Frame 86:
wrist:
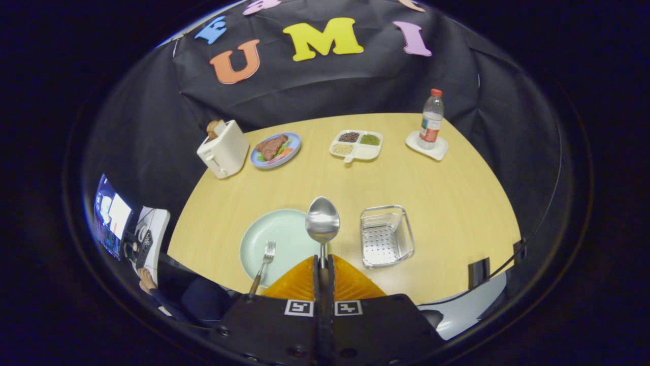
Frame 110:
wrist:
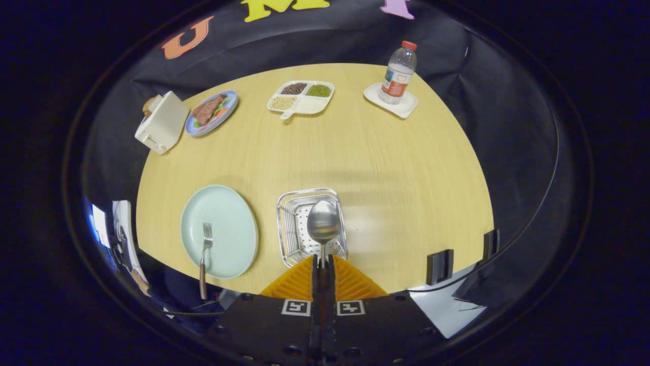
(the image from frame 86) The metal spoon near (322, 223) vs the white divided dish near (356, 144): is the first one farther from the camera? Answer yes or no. no
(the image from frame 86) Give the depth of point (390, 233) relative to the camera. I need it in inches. 11.7
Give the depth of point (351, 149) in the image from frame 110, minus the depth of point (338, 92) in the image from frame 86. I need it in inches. -14.8
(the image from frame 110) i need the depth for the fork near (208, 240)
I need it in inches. 9.9
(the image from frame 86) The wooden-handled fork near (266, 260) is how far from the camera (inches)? 11.8
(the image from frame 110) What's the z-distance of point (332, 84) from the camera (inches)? 15.5
